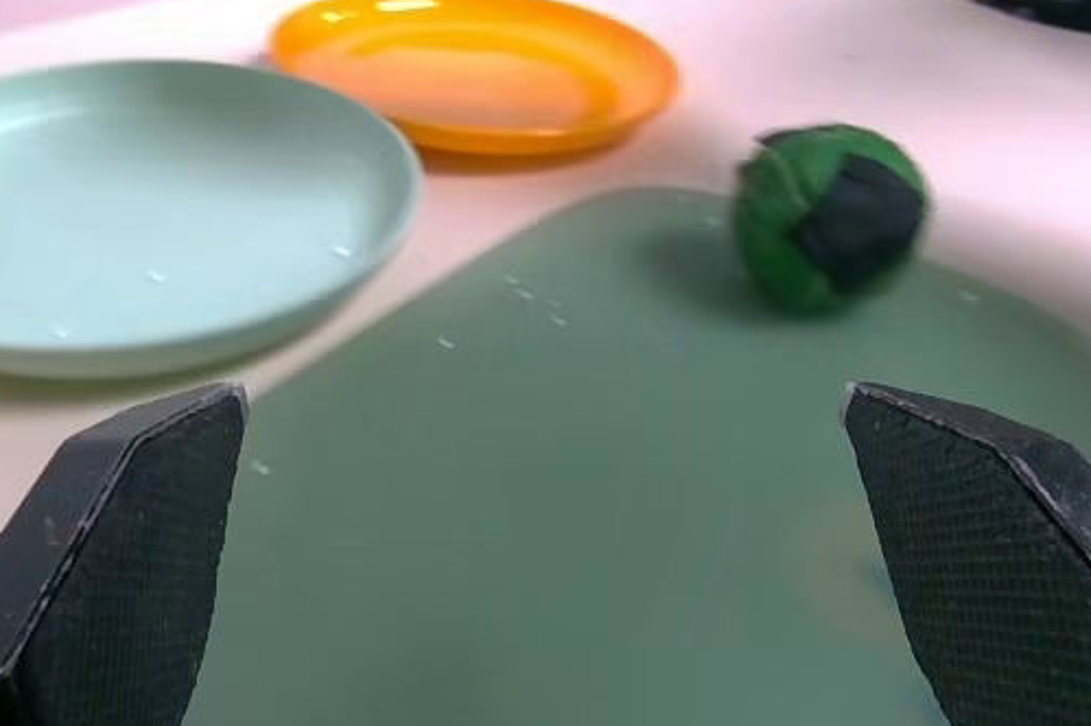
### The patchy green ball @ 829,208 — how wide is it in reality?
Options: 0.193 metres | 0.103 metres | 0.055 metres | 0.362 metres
0.055 metres

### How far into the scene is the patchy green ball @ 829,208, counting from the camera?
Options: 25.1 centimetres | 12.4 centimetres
25.1 centimetres

